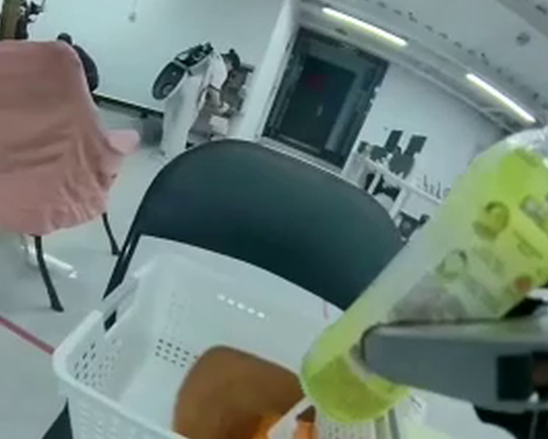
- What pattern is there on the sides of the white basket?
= The sides of the white basket have groups of small holes in them.
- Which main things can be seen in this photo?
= The photo shows a white basket, a yellow-green bottle held by a gripper, a black chair, a pink chair, a brown object in the basket and a dark door.
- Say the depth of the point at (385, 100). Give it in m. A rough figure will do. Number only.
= 5.8
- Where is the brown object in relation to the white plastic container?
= The brown object is inside the white plastic container.
